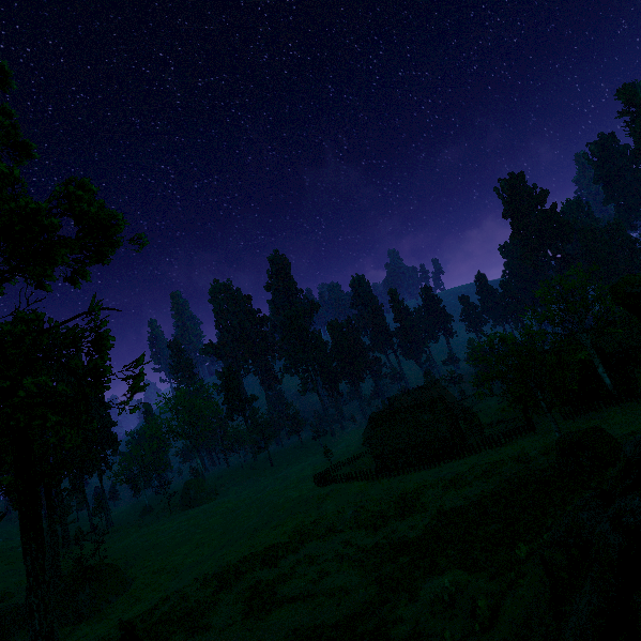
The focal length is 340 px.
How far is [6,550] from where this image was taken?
213ft

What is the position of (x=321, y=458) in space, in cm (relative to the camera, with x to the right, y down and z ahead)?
(25, 2981, 7320)

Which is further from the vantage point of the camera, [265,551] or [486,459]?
[486,459]

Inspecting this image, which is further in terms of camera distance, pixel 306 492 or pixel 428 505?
pixel 306 492

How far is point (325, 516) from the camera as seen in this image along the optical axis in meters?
34.4

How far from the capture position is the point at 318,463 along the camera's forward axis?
69.2 m

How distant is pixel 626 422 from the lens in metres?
32.0

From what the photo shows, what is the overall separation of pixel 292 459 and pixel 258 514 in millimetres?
33521

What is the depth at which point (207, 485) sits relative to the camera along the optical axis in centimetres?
7107

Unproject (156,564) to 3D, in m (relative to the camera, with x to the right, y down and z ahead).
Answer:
(-18.92, 28.38, 39.70)

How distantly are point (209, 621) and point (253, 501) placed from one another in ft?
119

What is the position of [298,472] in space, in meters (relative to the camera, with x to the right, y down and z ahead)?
(-4.42, 30.35, 67.79)

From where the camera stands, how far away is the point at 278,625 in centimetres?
1852

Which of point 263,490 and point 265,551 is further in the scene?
point 263,490

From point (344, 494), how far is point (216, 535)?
18.9 m

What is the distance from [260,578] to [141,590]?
16.3m

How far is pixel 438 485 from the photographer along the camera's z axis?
33357 millimetres

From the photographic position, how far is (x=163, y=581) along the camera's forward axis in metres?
34.2

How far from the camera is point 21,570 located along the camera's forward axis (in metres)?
52.4

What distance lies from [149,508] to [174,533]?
25394 mm

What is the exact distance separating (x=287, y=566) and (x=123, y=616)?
51.5 ft

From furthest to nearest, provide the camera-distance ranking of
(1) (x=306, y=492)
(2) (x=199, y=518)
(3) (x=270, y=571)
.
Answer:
1. (2) (x=199, y=518)
2. (1) (x=306, y=492)
3. (3) (x=270, y=571)

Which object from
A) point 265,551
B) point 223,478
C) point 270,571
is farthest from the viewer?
point 223,478
